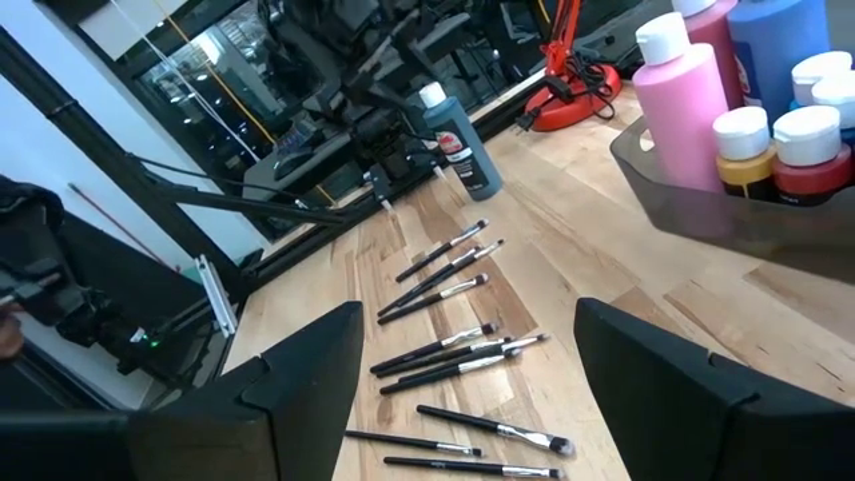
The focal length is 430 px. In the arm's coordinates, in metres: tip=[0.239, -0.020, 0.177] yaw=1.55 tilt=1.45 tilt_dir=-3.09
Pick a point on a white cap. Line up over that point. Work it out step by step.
White cap: at (806, 128)
Going straight down, the gripper lands: below the picture
Gap right in the picture ≈ 0.163 m
Gap up in the picture ≈ 0.141 m
Picture right, in the arm's axes = (cos(yaw), sin(yaw)) = (cos(1.55), sin(1.55)) = (0.021, 1.000)
Picture up, in the arm's axes = (-sin(yaw), cos(yaw)) = (-1.000, 0.021)
Move = gap right × picture right + gap up × picture up = 0.163 × (0.021, 1.000) + 0.141 × (-1.000, 0.021) = (-0.138, 0.166) m
Target = tip + move = (0.239, -0.020) + (-0.138, 0.166) = (0.101, 0.146) m
Distance to move = √((-0.138)² + 0.166²) = 0.216 m
Already lined up (within 0.02 m)? 0.216 ≥ 0.02, so no
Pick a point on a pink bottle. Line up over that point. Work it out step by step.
Pink bottle: at (677, 80)
Going straight down, the gripper lands: below the picture
Gap right in the picture ≈ 0.133 m
Gap up in the picture ≈ 0.197 m
Picture right, in the arm's axes = (cos(yaw), sin(yaw)) = (cos(1.55), sin(1.55)) = (0.021, 1.000)
Picture up, in the arm's axes = (-sin(yaw), cos(yaw)) = (-1.000, 0.021)
Move = gap right × picture right + gap up × picture up = 0.133 × (0.021, 1.000) + 0.197 × (-1.000, 0.021) = (-0.194, 0.137) m
Target = tip + move = (0.239, -0.020) + (-0.194, 0.137) = (0.045, 0.117) m
Distance to move = √((-0.194)² + 0.137²) = 0.237 m
Already lined up (within 0.02 m)? 0.237 ≥ 0.02, so no
